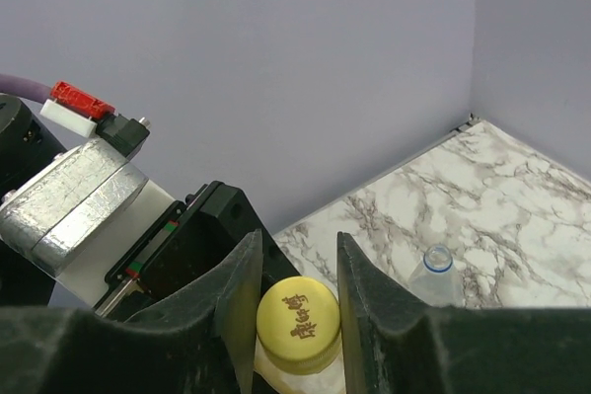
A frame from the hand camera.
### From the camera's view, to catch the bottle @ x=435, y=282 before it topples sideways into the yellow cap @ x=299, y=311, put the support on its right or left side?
left

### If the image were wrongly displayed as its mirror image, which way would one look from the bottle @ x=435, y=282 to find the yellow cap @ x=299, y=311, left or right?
right

